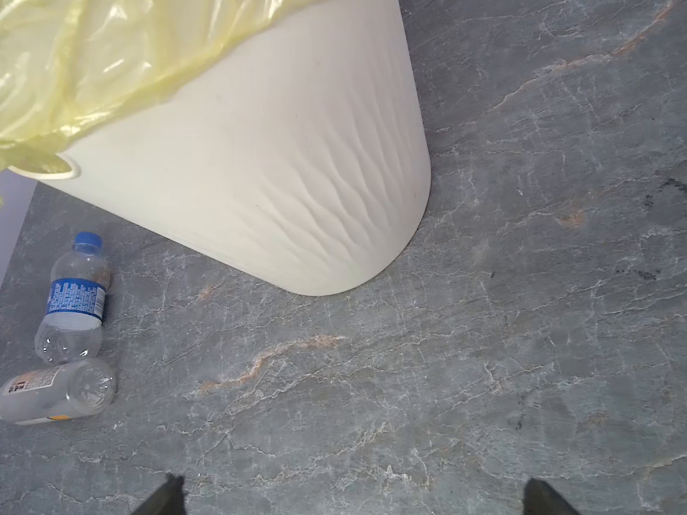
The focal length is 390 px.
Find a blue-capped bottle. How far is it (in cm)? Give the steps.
Position in the image: (67, 340)
Opposite edges: (62, 363), (94, 233)
Span in pixels = sqrt((94 - 62)^2 + (363 - 233)^2) = 134 px
True span ≈ 16.1 cm
Distance = focal length * true span / span in pixels = 390 * 16.1 / 134 = 46.9 cm
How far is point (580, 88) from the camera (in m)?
0.355
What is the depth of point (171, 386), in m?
0.430
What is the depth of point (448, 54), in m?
0.419
